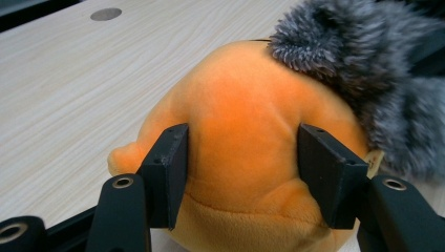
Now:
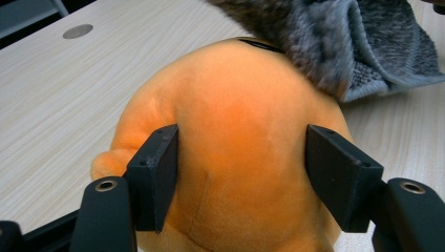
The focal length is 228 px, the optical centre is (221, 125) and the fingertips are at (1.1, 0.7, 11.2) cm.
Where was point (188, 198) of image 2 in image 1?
[263, 205]
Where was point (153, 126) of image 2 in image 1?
[235, 114]
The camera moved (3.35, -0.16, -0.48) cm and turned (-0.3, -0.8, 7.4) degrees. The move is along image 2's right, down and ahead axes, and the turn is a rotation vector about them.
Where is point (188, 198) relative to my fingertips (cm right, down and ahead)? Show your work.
Match in image 1: (263, 205)
Lens distortion: small
With the camera's turn undone = (263, 205) rotated by (0.3, 0.8, -7.4) degrees = (276, 198)
Disparity in x = 276 - 188 = 88 px
Pixels from centre = 276 - 221 = 55 px
Depth = (focal length · move right - pixels from centre · move ahead) / disparity = (228 · 3.35 - 55 · (-0.48)) / 88 = (763.8 - (-26.4)) / 88 = 790.2 / 88 = 9.0 cm
Right of the camera = (x - centre x) · depth / focal length = (188 - 221) · 9.0 / 228 = -1.3 cm
Down from the camera = (y - centre y) · depth / focal length = (198 - 125) · 9.0 / 228 = 2.9 cm
Offset = (right, down, depth) - fingertips = (-1.3, 2.9, 9.0) - (1.1, 0.7, 11.2) = (-2.4, 2.2, -2.2) cm
Between the fingers? maybe
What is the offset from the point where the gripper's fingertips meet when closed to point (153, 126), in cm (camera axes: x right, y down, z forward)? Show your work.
Match in image 1: (235, 114)
Lens distortion: small
With the camera's turn undone = (235, 114) rotated by (0.3, 0.8, -7.4) degrees = (237, 111)
Disparity in x = 237 - 153 = 84 px
Pixels from centre = 237 - 221 = 16 px
Depth = (focal length · move right - pixels from centre · move ahead) / disparity = (228 · 3.35 - 16 · (-0.48)) / 84 = (763.8 - (-7.68)) / 84 = 771.48 / 84 = 9.2 cm
Right of the camera = (x - centre x) · depth / focal length = (153 - 221) · 9.2 / 228 = -2.7 cm
Down from the camera = (y - centre y) · depth / focal length = (126 - 125) · 9.2 / 228 = 0.0 cm
Offset = (right, down, depth) - fingertips = (-2.7, 0.0, 9.2) - (1.1, 0.7, 11.2) = (-3.8, -0.7, -2.0) cm
Between the fingers? maybe
